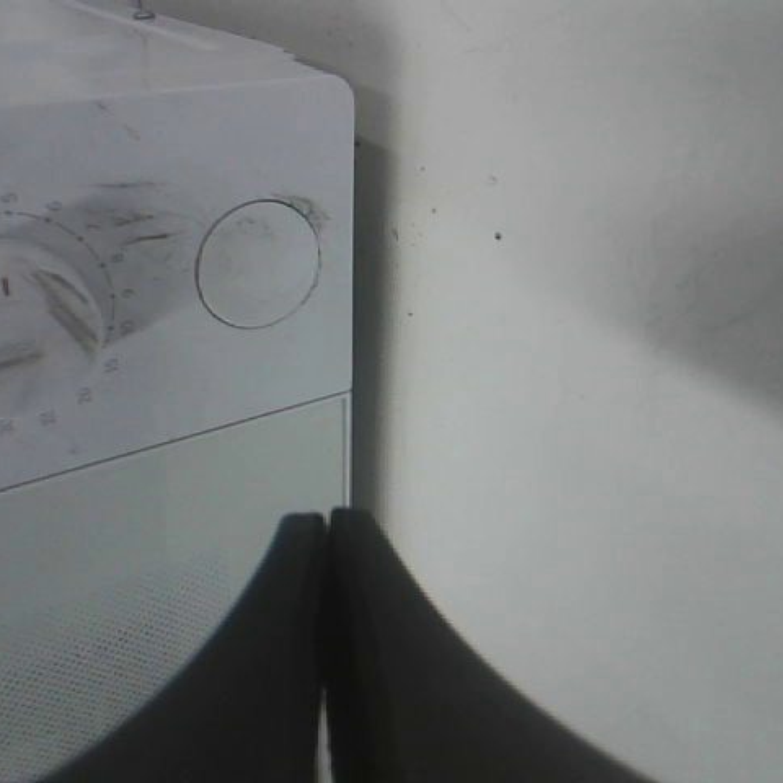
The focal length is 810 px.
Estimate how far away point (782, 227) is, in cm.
13.2
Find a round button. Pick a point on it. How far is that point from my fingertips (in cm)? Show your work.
Where the fingertips would meet: at (324, 571), depth ≈ 12.0 cm
Round button: at (260, 253), depth ≈ 21.3 cm
Ahead = object depth - fingertip depth = 21.3 - 12.0 = 9.3 cm
Right of the fingertips ≈ -1.7 cm
Down from the fingertips ≈ -5.9 cm
Straight-line distance = √(ahead² + right² + down²) = √(9.3² + (-1.7)² + (-5.9)²) = 11.1 cm
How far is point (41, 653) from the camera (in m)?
0.234
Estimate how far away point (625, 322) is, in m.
0.167
